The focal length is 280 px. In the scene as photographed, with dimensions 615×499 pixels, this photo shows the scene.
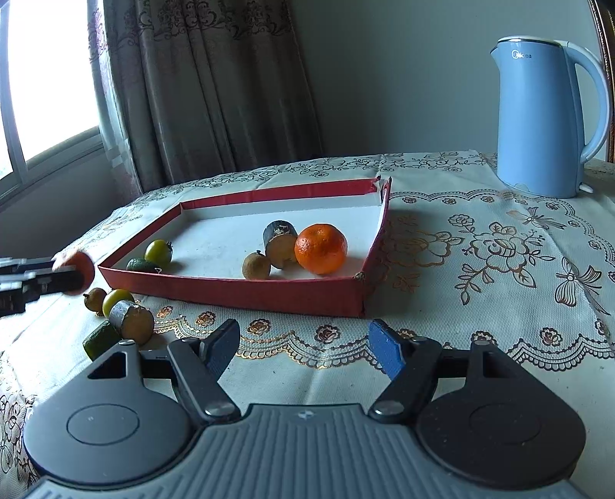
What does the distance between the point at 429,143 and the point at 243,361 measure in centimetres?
109.0

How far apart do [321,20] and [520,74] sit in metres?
1.08

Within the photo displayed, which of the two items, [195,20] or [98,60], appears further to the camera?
[195,20]

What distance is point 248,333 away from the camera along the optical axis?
0.20 metres

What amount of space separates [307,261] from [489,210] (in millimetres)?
230

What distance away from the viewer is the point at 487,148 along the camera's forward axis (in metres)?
0.84

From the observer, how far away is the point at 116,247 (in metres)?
0.43

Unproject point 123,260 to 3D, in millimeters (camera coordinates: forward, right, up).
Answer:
(327, -240, -6)

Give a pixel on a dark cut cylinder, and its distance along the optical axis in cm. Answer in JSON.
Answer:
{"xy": [130, 320], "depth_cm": 19.9}

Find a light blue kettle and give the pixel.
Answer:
(545, 114)

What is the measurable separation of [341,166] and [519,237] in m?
0.37

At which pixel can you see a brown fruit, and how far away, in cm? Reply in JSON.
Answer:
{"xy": [256, 264], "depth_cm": 23.9}

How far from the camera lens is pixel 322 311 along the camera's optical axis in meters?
0.20

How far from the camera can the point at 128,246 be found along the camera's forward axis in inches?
13.26

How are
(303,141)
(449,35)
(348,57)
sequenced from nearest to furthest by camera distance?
1. (449,35)
2. (348,57)
3. (303,141)

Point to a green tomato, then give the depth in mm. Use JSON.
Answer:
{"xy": [158, 251], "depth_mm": 302}

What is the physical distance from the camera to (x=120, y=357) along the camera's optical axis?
0.246 feet

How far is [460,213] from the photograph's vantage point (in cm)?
29.8

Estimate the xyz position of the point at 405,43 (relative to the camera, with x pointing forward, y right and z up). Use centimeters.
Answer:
(81.8, 37.9, 80.0)

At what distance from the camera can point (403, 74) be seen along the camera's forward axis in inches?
35.35

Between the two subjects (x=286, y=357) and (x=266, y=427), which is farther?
(x=286, y=357)
